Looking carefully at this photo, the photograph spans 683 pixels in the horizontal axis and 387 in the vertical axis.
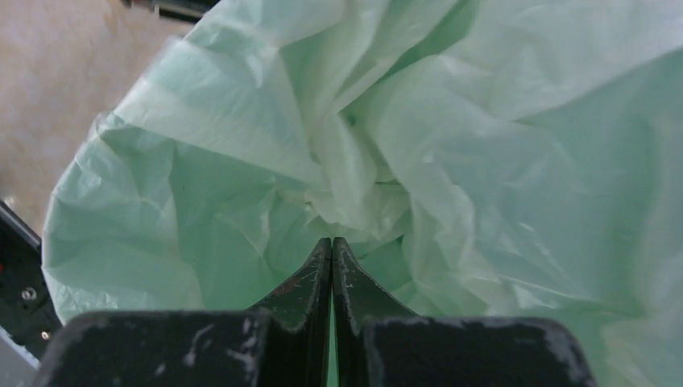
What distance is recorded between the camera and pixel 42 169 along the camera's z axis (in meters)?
0.398

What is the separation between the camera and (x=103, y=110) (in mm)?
382

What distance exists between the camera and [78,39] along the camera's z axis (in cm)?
37.6

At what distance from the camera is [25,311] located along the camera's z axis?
411 mm

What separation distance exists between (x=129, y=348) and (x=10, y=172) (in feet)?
1.724

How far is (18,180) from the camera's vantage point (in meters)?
0.403

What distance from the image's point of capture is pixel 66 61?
1.246 ft

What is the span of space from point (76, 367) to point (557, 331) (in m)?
0.043

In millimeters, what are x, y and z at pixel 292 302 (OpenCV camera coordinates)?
(-11, 25, 81)

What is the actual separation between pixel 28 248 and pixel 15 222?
3.5 centimetres

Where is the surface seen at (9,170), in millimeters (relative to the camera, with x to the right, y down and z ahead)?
(-389, -30, 403)

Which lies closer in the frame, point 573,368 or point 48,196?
point 573,368

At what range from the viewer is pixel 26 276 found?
1.330 ft

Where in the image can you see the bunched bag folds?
(347, 181)

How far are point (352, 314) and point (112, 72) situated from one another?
1.396 feet

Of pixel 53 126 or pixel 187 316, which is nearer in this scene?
pixel 187 316

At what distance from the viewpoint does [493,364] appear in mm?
30

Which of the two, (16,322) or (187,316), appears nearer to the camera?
(187,316)
